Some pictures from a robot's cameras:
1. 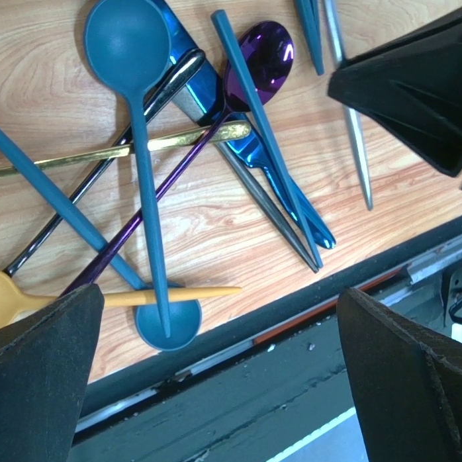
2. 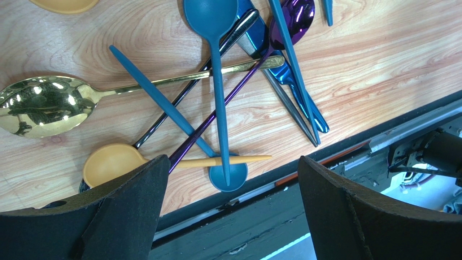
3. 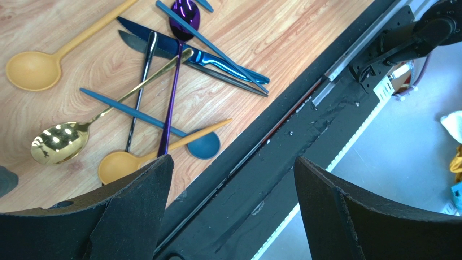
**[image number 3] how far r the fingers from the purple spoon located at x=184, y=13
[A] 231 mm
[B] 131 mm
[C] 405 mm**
A

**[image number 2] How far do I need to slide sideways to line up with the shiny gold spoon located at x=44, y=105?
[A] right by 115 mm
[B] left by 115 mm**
B

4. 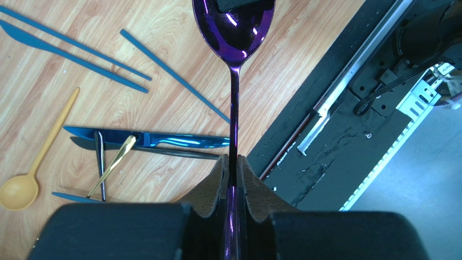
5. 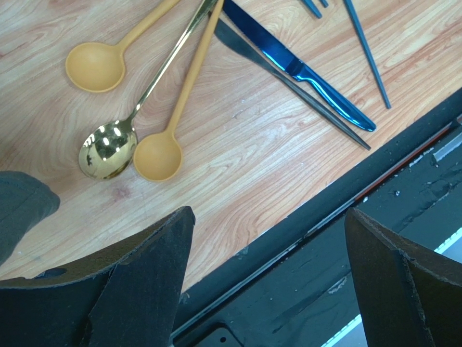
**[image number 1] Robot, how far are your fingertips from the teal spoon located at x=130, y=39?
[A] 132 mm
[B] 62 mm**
A

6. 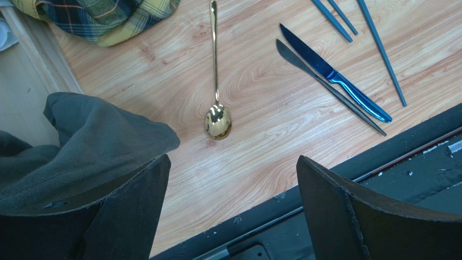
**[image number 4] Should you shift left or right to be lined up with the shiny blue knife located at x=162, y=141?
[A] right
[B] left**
B

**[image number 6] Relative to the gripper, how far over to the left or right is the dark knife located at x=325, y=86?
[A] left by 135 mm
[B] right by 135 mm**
B

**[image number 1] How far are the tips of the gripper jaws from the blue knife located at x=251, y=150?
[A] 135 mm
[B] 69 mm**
A

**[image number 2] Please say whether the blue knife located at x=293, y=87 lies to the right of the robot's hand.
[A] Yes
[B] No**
A

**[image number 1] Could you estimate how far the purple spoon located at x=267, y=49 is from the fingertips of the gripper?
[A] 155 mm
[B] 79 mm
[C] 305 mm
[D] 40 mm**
A

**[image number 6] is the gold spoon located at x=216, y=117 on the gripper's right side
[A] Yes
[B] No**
B

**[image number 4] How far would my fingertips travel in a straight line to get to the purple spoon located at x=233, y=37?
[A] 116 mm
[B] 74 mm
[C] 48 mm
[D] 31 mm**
B

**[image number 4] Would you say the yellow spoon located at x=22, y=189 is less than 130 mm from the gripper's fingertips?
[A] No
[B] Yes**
A

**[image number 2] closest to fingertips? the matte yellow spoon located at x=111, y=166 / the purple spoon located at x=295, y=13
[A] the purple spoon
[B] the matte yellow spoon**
B

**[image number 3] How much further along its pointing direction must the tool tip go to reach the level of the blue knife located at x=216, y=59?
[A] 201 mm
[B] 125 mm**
A

